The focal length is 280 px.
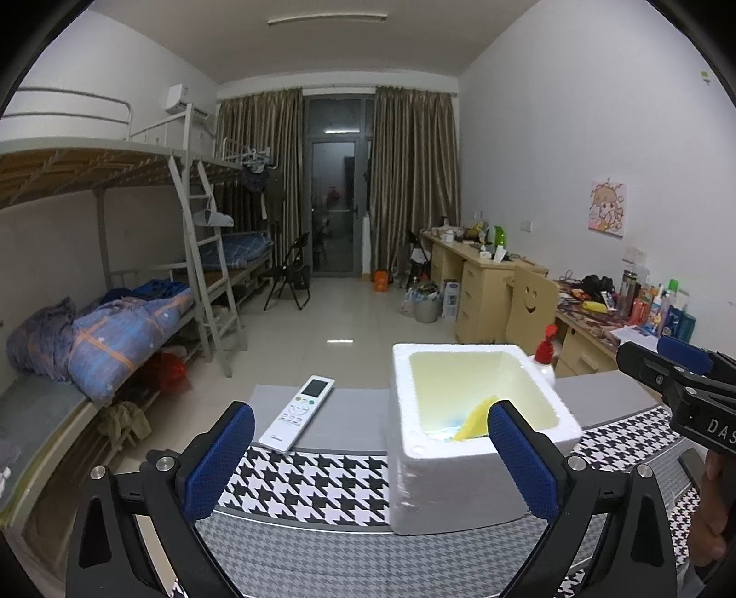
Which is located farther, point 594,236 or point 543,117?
point 543,117

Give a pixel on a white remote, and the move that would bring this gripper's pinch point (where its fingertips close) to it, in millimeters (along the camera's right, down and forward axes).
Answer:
(296, 419), offset (-112, 118, 277)

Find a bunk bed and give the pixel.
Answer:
(48, 405)

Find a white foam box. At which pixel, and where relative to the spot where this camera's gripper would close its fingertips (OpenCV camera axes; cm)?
[478,441], offset (8.6, 6.2, 6.8)

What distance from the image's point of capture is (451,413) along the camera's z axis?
366mm

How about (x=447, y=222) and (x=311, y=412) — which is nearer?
(x=311, y=412)

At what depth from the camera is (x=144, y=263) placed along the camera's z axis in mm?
2022

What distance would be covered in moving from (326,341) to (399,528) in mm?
2048

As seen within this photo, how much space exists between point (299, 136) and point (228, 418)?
3900 mm

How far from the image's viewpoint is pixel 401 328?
2510 mm

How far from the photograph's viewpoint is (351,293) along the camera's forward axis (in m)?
3.32

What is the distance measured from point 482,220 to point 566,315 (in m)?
2.25

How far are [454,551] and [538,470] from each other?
0.27 m

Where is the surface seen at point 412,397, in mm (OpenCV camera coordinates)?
(40, 72, 255)

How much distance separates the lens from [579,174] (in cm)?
123.7

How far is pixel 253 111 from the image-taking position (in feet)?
9.22

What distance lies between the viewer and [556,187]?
4.950 feet

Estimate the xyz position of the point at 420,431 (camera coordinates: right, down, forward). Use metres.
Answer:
(0.041, 0.089, 0.214)

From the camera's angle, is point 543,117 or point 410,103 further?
point 410,103

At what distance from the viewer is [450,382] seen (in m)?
0.35

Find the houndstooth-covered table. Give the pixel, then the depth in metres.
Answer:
[303,482], 0.320 metres
